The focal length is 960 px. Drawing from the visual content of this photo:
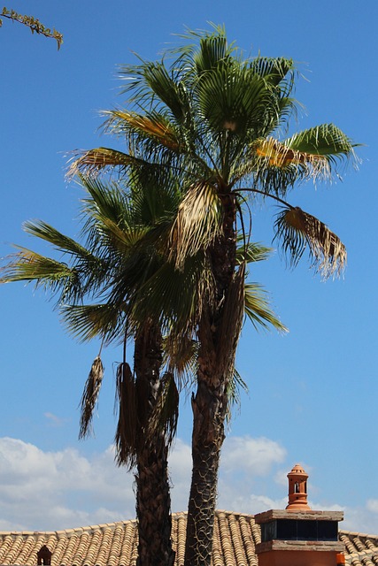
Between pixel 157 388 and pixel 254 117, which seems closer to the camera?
pixel 254 117

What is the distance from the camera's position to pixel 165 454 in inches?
521

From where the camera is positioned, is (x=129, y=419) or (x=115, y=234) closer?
(x=129, y=419)

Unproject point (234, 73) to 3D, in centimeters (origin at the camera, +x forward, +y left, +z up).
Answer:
(1127, -53, 245)

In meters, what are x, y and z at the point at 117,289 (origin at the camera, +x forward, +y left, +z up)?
(12.53, 0.93, -0.09)

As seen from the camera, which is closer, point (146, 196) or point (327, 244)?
point (327, 244)

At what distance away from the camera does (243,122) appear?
11.3m

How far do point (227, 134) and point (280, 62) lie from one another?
4.02ft

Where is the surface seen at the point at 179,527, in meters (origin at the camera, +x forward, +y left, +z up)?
(24.73, 0.25, -6.30)

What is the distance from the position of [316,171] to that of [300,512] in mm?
4228

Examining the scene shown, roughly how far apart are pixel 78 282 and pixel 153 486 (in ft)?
10.9

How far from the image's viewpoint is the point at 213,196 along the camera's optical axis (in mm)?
11141

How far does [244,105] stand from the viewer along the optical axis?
36.9 ft

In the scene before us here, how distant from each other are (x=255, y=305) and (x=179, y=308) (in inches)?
145

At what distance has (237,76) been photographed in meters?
11.2

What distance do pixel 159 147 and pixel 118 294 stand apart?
1.99 m

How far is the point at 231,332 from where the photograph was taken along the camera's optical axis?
36.7 feet

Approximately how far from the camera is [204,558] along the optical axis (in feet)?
36.3

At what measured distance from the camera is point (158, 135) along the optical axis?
39.1ft

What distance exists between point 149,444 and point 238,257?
3721mm

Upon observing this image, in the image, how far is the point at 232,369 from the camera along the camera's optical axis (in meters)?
11.5
